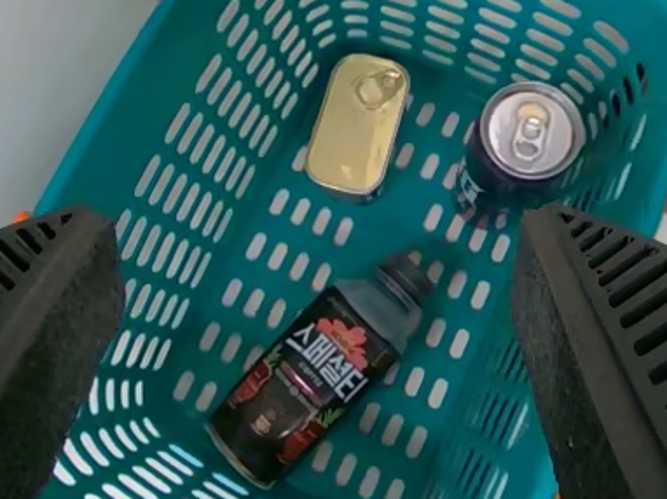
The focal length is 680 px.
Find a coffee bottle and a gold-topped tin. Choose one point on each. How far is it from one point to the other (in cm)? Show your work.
Coffee bottle: pixel (313, 374), depth ≈ 41.3 cm
Gold-topped tin: pixel (357, 124), depth ≈ 47.5 cm
Difference across the image ≈ 15.7 cm
Depth difference = 47.5 - 41.3 = 6.2 cm
Straight-line distance = √(difference across the image² + depth difference²) = √(15.7² + 6.2²) = 16.9 cm
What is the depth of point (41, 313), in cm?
9.0
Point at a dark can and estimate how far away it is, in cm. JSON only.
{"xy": [533, 129], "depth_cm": 36.3}
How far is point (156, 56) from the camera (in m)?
0.339
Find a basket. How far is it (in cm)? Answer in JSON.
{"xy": [70, 191], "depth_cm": 31.5}
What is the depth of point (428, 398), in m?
0.471
